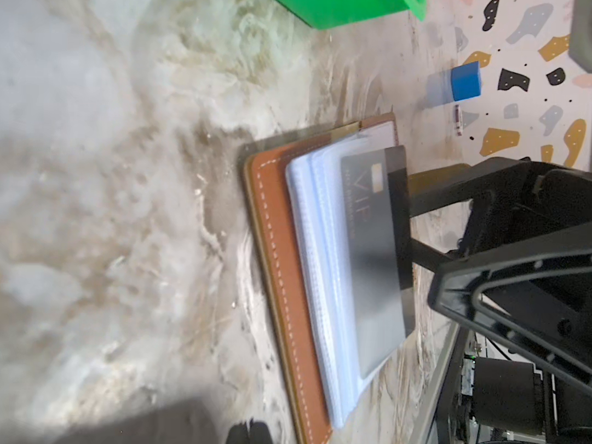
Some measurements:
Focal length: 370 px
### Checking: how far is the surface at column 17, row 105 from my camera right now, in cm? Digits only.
5.7

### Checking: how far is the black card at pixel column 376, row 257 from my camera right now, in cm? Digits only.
15.9

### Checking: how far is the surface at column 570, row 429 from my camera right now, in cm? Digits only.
33.9

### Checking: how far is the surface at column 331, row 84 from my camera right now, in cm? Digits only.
17.5

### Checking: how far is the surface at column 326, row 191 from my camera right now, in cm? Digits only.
12.8

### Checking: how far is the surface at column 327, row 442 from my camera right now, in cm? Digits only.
15.0

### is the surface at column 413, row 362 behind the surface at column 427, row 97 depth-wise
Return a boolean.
False

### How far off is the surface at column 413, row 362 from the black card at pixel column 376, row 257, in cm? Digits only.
14.7

